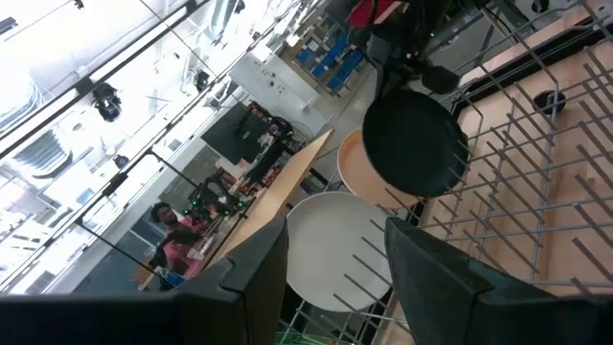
Prompt: how far forward along the gripper's axis is the white plate seen at (329, 251) relative to the finger tips
Measure in centimeters.
Response: Approx. 33.1 centimeters.

Prompt: Tell me whether the white plate seen at (329, 251) is above or below the gripper axis in the wrist view, and how far. Measure in centimeters.
Response: Down by 23.0 centimeters.

